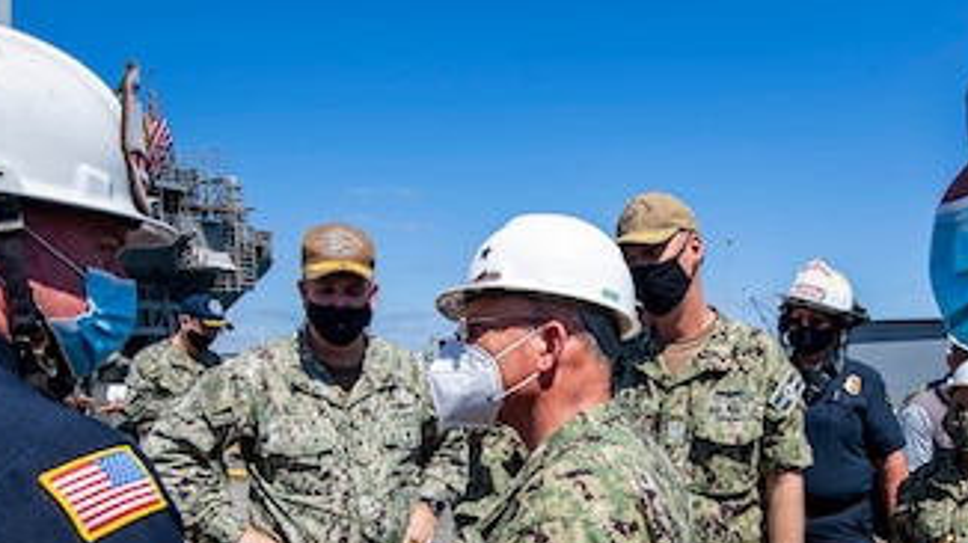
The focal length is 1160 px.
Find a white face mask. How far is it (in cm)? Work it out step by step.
Pixel: (470, 384)
Edges: (437, 422), (532, 327)
Span in pixels = sqrt((532 - 437)^2 + (422 - 327)^2) = 134 px
Actual span: about 14.8 cm
Distance = focal length * actual span / span in pixels = 1160 * 14.8 / 134 = 128.1 cm
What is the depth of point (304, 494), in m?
1.887
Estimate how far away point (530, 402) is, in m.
1.251
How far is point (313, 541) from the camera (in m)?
1.856
